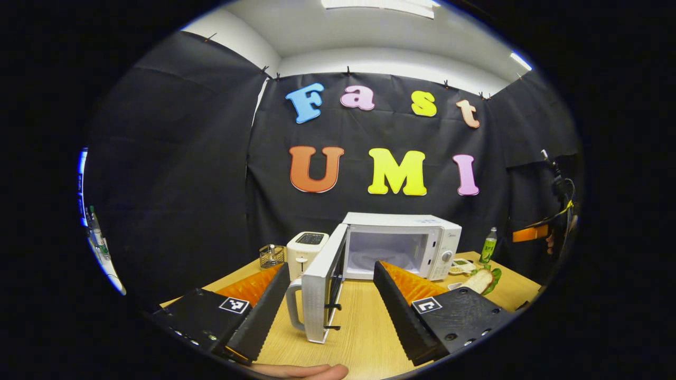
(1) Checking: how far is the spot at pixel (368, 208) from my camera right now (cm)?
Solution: Depth: 87 centimetres.
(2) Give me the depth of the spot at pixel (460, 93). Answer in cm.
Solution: Looks like 83 centimetres.
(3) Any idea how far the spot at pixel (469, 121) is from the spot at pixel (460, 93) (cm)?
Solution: About 33 centimetres apart.
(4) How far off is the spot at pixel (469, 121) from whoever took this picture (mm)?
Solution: I'd estimate 804 millimetres.
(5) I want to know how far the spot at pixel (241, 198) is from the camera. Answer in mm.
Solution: About 835 millimetres.
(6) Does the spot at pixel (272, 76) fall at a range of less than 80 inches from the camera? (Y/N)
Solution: Y
